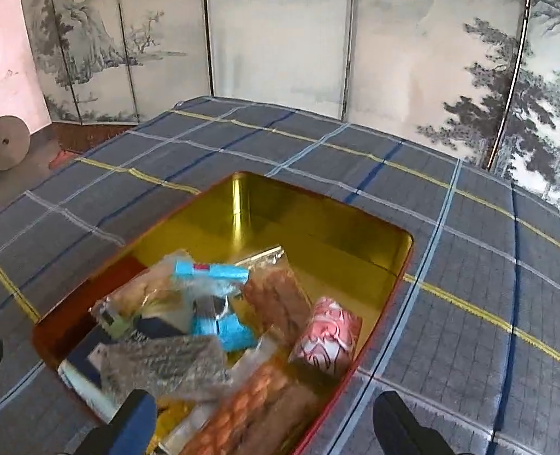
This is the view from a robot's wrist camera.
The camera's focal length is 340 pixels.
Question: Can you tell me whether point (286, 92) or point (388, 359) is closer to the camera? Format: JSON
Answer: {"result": "point (388, 359)"}

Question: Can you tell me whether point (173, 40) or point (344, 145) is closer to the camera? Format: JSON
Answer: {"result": "point (344, 145)"}

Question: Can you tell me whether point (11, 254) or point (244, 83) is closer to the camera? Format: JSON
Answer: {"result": "point (11, 254)"}

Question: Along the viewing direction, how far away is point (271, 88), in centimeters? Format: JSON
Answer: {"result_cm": 111.6}

